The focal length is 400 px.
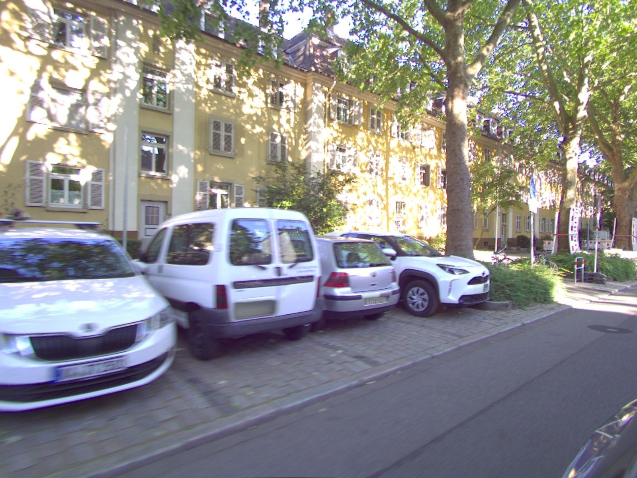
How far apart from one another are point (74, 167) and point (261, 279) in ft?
45.1

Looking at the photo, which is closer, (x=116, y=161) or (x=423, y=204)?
(x=116, y=161)

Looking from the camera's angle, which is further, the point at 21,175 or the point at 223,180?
the point at 223,180

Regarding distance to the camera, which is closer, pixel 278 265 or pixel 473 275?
pixel 278 265

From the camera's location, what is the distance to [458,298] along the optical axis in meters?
7.26

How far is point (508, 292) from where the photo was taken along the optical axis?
8855 millimetres

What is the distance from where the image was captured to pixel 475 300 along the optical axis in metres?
7.36

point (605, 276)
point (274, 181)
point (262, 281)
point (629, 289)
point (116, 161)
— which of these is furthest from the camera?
point (274, 181)

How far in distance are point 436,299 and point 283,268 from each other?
3.63 meters

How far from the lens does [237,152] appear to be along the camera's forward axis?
64.3ft

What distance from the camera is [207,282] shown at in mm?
4522

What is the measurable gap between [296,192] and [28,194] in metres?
10.5

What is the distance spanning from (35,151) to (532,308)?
1617 cm

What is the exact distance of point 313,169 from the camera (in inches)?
884

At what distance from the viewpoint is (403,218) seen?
95.1 feet

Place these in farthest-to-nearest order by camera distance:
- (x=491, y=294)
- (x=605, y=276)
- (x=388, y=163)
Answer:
(x=388, y=163) > (x=605, y=276) > (x=491, y=294)

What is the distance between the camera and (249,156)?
20072 mm

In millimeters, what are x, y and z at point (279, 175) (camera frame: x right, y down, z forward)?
(-2132, -3328, 21220)

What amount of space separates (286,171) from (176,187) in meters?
6.57

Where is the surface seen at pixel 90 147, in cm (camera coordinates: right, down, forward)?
(-896, -346, 1488)

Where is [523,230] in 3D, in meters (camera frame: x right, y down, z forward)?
(21.81, -0.88, 43.83)

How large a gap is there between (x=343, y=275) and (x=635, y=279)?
1441cm

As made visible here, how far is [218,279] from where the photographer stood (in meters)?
4.36
